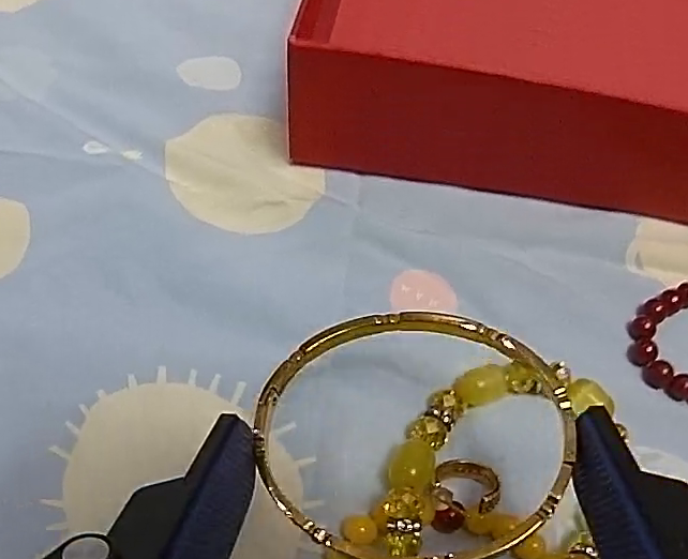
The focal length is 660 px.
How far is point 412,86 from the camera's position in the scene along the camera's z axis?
0.573ft

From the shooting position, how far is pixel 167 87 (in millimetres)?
227

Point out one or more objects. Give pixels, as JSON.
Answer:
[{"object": "yellow-green bead bracelet", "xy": [482, 384]}, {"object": "ring", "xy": [472, 482]}, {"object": "thin gold bangle", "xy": [395, 321]}]

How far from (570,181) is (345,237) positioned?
0.073 meters

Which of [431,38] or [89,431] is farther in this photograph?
[431,38]

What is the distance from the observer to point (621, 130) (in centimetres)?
17.5

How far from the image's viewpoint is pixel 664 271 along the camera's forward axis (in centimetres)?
19.4

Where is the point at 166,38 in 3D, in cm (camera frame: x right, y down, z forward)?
(-7.2, -9.4, 24.3)

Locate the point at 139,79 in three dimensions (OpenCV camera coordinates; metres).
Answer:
(-0.077, -0.073, 0.229)

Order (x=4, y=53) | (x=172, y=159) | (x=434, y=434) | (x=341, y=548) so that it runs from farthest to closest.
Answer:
(x=4, y=53), (x=172, y=159), (x=434, y=434), (x=341, y=548)

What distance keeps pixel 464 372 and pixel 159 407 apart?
8.0 centimetres

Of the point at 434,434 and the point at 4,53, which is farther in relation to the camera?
the point at 4,53

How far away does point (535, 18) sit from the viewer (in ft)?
0.874

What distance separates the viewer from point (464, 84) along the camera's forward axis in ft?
0.561

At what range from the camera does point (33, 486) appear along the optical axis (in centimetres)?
14.8

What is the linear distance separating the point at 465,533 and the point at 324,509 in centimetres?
3.4

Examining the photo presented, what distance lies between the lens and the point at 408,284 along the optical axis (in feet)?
0.612

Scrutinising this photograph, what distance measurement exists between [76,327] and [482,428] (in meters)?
0.113
